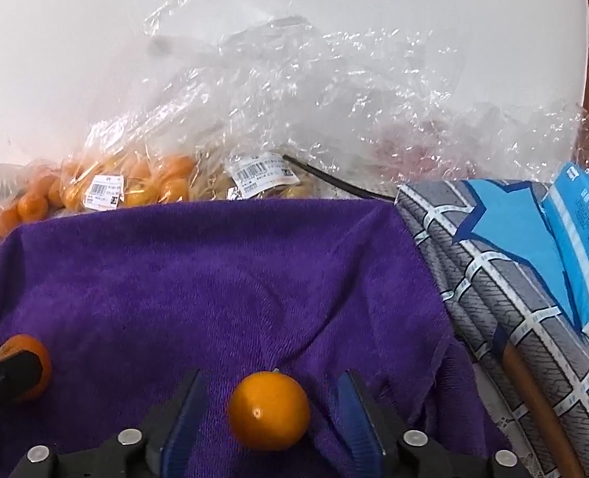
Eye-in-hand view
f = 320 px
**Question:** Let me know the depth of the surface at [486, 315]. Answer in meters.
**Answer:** 0.144

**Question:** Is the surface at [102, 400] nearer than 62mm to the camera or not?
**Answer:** no

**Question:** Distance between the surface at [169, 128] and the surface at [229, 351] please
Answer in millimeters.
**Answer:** 248

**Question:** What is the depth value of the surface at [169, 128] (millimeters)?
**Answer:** 304

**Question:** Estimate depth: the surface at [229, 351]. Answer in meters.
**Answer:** 0.157

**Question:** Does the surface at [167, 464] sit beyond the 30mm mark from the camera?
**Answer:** yes

